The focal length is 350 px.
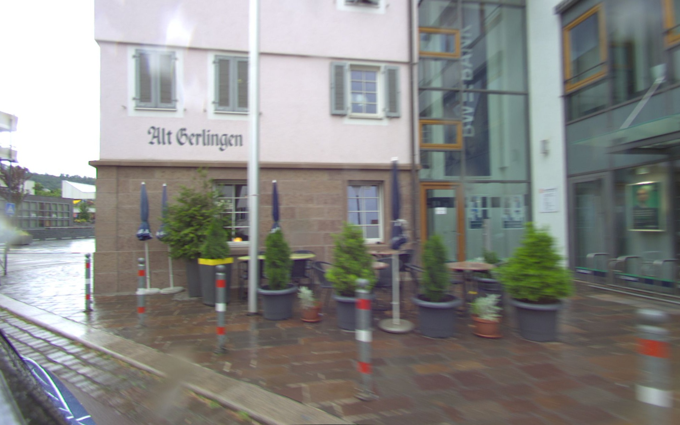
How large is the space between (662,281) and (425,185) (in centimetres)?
459

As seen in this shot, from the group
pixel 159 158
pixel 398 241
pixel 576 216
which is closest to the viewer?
pixel 398 241

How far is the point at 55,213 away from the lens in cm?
4446

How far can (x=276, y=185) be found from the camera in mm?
6582

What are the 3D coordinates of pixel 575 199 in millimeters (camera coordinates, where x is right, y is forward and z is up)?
(5358, 7861, 264)

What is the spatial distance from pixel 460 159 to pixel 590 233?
3.70 m

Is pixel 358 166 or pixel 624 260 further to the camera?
pixel 358 166

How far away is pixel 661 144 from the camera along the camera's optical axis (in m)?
5.81

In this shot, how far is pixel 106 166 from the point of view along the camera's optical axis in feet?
23.4

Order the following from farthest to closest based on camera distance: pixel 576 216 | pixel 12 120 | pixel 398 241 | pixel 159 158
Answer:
1. pixel 12 120
2. pixel 576 216
3. pixel 159 158
4. pixel 398 241

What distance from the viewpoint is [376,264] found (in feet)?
26.4

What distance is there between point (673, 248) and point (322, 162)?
6.62 metres

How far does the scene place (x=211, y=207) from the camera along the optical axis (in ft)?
21.0

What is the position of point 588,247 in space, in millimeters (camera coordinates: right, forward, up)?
(5671, 7905, -791)

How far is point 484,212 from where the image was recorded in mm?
8991

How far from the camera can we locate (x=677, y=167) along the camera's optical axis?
604 cm

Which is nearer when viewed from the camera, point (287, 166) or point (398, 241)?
point (398, 241)

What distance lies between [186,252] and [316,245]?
8.86ft

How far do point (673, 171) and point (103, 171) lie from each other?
10588 millimetres

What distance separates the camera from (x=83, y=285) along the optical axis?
7850 mm

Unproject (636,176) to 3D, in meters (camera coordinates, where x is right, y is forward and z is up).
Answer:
(5.82, 6.81, 0.66)

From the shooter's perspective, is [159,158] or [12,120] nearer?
[159,158]

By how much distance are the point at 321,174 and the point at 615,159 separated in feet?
19.3
